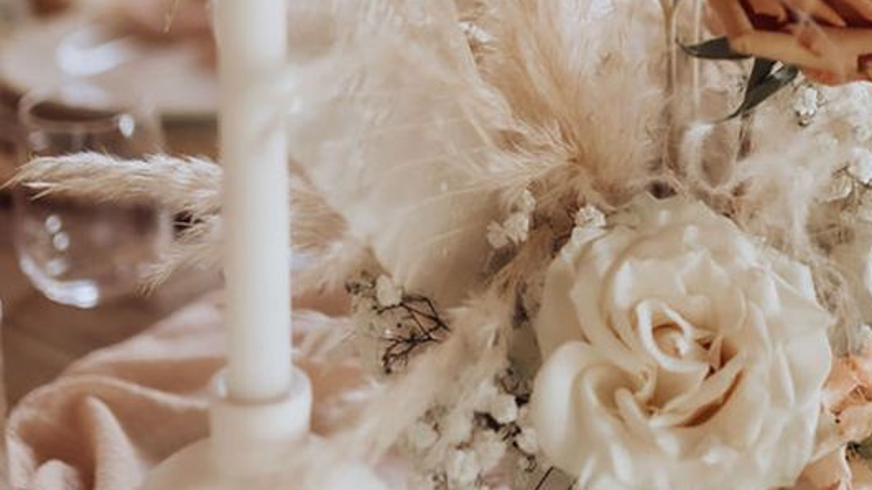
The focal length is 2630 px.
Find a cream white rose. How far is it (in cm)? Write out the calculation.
Location: (680, 359)
Edges: (568, 247), (795, 477)
Apparent span = √((795 - 568)² + (477 - 247)²) = 323 px
Real span ≈ 9.9 cm
Depth = focal length × real span / apparent span = 2630 × 9.9 / 323 = 80.6 cm
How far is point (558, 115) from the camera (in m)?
0.844
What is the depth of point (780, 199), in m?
0.856
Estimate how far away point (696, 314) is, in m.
0.808
